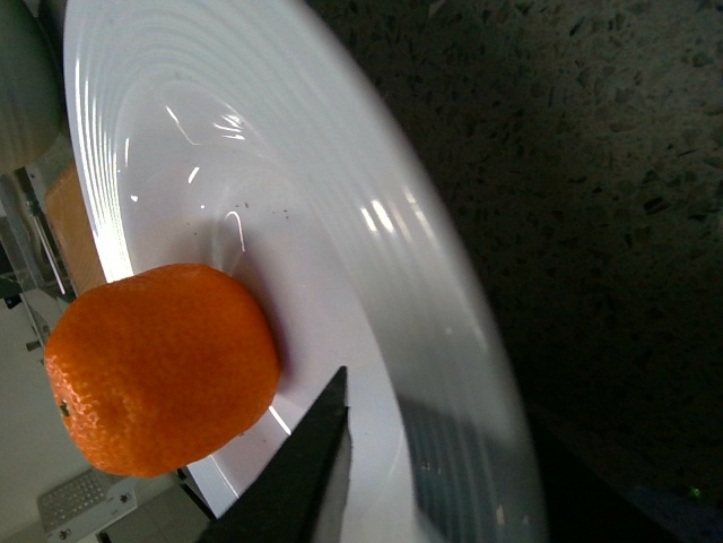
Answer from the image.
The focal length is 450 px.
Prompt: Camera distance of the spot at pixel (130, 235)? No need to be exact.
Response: Maybe 18 cm.

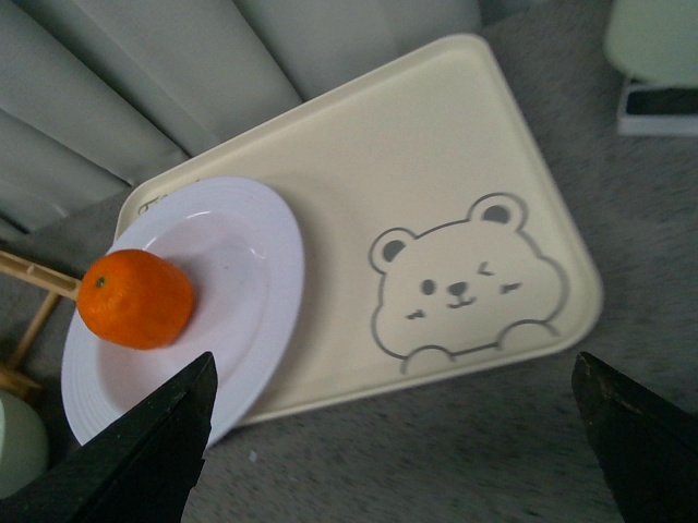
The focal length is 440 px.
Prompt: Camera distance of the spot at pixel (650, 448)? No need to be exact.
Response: Maybe 8 cm.

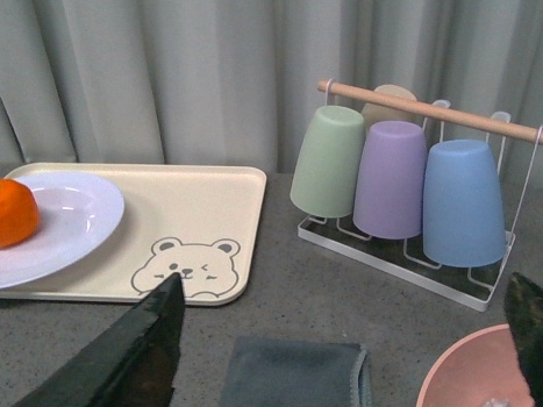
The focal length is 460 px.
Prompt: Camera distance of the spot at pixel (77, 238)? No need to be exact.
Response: Maybe 58 cm.

